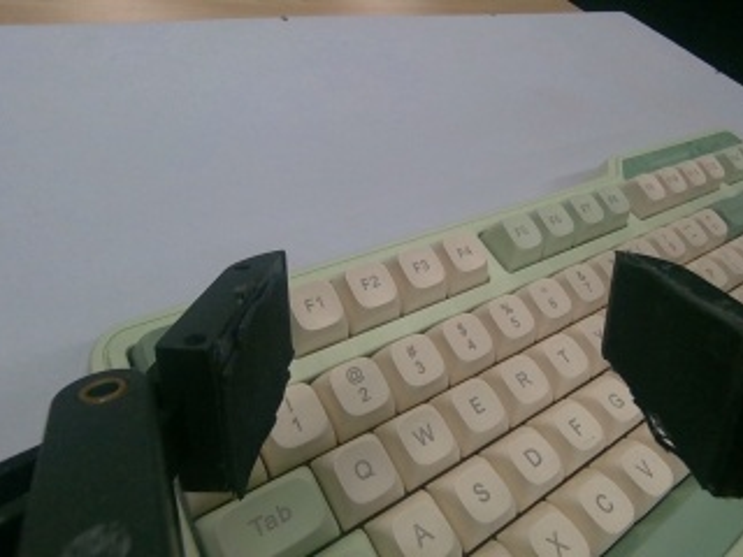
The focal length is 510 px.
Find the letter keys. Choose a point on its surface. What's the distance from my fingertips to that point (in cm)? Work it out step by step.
Where the fingertips would meet: at (441, 287), depth ≈ 11.2 cm
Letter keys: at (463, 407), depth ≈ 13.8 cm
Ahead = object depth − fingertip depth = 13.8 − 11.2 = 2.6 cm
Right of the fingertips ≈ 0.8 cm
Down from the fingertips ≈ 3.3 cm
Total distance = √(ahead² + right² + down²) = √(2.6² + 0.8² + 3.3²) = 4.3 cm
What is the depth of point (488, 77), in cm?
35.4
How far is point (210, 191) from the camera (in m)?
0.216
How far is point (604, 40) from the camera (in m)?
0.461
